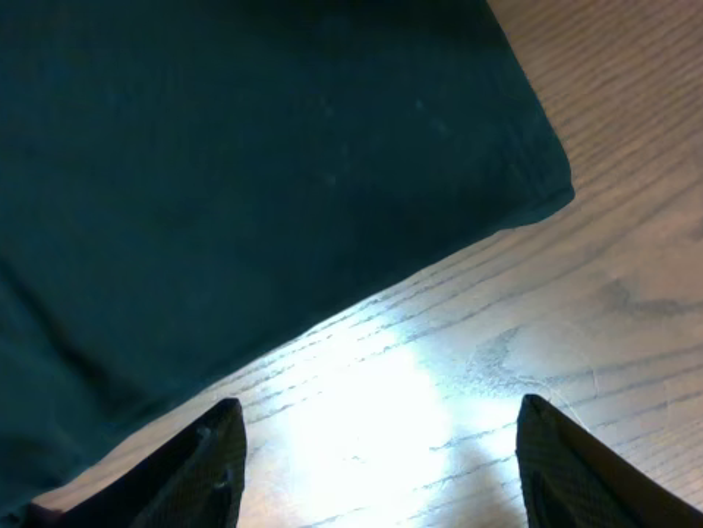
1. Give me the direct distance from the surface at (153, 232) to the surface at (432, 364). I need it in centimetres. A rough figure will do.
16 centimetres
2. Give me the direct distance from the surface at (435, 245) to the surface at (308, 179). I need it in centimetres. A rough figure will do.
7 centimetres
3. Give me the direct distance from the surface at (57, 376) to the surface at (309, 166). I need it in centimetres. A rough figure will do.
18 centimetres
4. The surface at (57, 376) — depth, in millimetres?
268 millimetres
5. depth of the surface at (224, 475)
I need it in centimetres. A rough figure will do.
8 centimetres
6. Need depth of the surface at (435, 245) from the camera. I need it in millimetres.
236 millimetres
